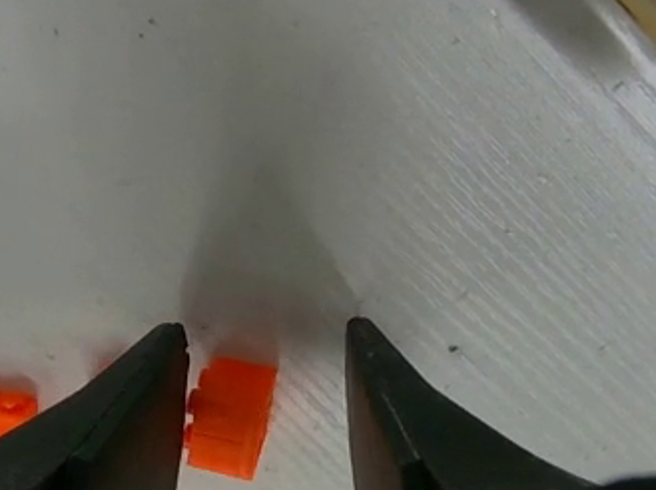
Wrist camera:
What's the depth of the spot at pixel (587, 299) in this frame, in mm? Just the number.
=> 145
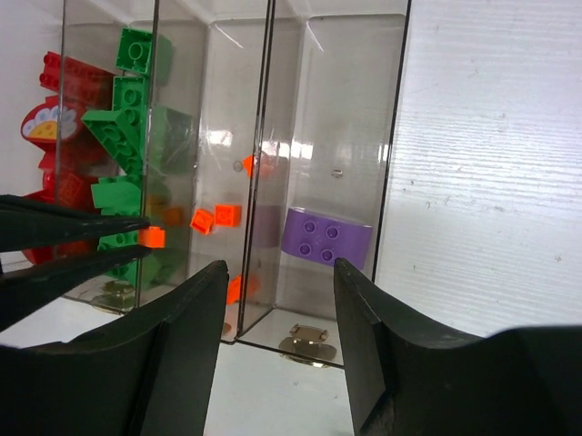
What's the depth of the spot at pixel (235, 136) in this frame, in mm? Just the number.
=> 281
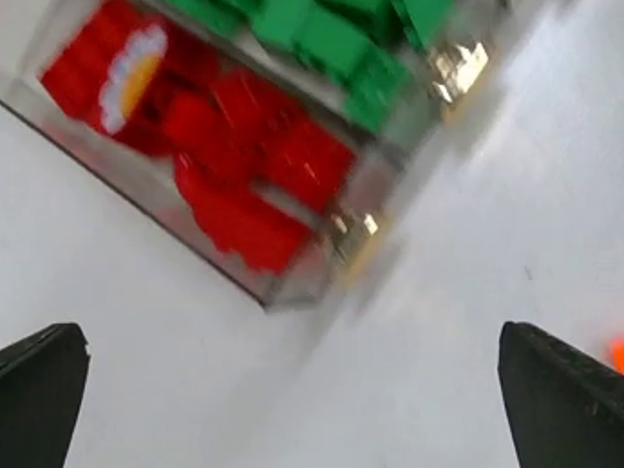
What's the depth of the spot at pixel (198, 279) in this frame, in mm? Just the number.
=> 363
